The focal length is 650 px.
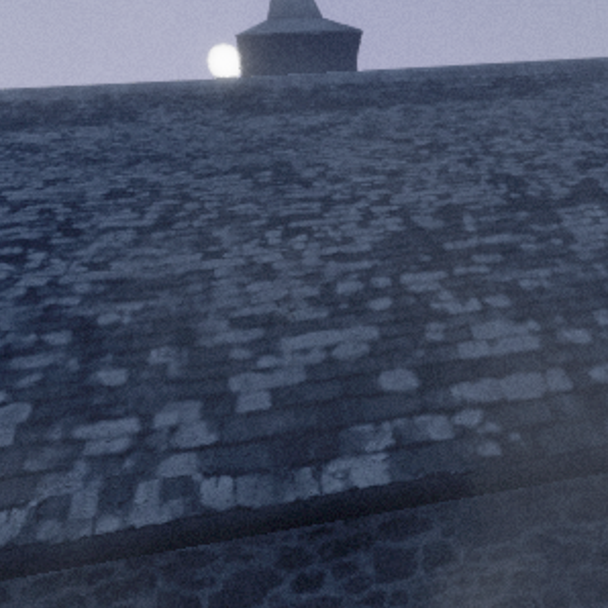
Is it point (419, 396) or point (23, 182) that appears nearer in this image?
point (419, 396)

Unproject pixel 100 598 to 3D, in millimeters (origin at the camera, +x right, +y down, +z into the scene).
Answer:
(-1368, 2058, 4895)

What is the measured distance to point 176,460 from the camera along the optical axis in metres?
5.23

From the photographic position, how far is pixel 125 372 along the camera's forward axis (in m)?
6.13

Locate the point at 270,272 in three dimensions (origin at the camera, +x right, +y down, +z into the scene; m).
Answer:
(-0.31, -0.35, 7.25)

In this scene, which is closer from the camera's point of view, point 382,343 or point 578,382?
point 578,382

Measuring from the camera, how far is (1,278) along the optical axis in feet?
24.7

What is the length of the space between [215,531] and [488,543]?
2061 millimetres

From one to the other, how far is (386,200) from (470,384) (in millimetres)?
3502

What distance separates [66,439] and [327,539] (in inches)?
87.0

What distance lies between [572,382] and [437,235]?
2700 millimetres

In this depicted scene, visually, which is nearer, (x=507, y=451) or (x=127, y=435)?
(x=507, y=451)

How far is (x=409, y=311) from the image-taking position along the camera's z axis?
643cm

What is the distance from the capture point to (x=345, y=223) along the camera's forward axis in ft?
26.2

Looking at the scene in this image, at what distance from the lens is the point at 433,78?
38.8 feet

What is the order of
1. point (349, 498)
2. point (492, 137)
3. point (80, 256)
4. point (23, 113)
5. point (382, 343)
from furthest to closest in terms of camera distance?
point (23, 113), point (492, 137), point (80, 256), point (382, 343), point (349, 498)

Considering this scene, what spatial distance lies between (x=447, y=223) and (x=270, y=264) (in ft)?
7.24

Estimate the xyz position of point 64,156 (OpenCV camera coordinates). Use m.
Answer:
(-3.39, -2.17, 10.20)

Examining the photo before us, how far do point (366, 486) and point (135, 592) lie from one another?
1.77m

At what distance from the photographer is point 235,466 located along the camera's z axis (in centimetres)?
512

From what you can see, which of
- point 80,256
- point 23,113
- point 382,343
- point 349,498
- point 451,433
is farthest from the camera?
point 23,113

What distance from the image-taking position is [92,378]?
240 inches

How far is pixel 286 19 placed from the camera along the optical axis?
962 inches
